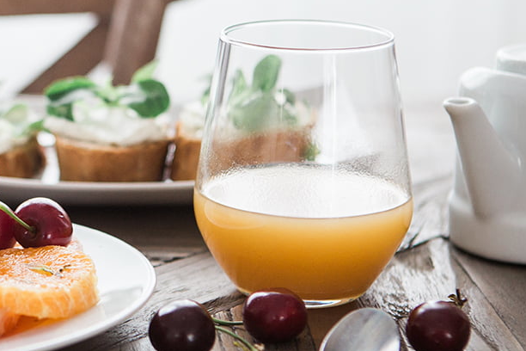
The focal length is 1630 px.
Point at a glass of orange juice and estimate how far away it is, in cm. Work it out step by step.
Location: (304, 158)
Endpoints: (304, 21), (307, 304)
Size in the image = √((307 − 304)² + (304 − 21)²) = 283 px
True size ≈ 11.0 cm
Distance = focal length × true size / size in the image = 1630 × 11.0 / 283 = 63.4 cm
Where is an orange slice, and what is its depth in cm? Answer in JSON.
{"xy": [26, 283], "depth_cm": 59.6}
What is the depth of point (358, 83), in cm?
61.5
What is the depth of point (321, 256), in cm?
63.5
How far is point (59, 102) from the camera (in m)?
0.829
